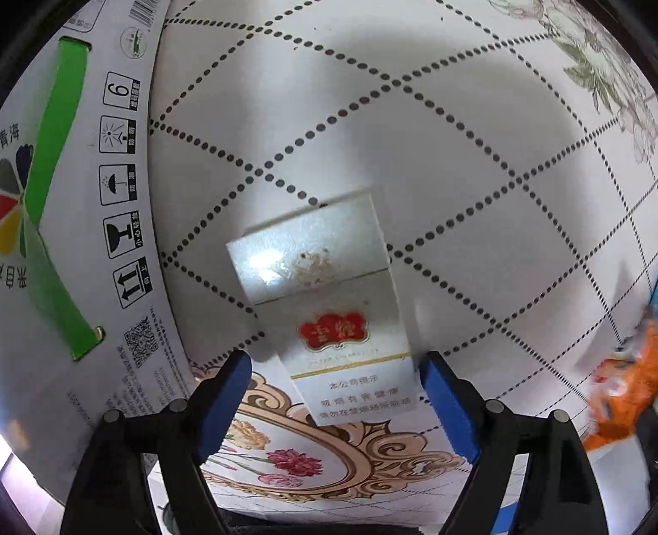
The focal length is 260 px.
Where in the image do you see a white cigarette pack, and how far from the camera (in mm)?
(332, 315), 96 mm

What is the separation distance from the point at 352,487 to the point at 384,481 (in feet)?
0.098

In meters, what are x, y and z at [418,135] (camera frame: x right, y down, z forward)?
(0.028, -0.042, 0.070)

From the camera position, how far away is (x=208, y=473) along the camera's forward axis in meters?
0.182

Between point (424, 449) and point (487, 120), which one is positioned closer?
point (487, 120)

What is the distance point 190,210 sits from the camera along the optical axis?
0.087 meters

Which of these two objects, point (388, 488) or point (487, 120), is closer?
point (487, 120)

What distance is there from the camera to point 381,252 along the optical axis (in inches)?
3.39

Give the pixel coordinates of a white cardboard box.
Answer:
(80, 231)

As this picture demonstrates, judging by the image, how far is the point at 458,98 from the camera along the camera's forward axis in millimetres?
63

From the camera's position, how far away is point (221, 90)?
6.8 cm

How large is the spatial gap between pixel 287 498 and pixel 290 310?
24.0 cm

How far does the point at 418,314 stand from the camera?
9.4 cm

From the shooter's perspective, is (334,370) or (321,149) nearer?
(321,149)

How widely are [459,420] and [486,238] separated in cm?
6.2

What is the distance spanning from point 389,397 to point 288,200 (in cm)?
9.8

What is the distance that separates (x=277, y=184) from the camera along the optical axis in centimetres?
8.1

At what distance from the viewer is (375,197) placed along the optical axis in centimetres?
8.0

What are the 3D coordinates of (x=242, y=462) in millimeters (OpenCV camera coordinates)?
(-72, 158, 157)
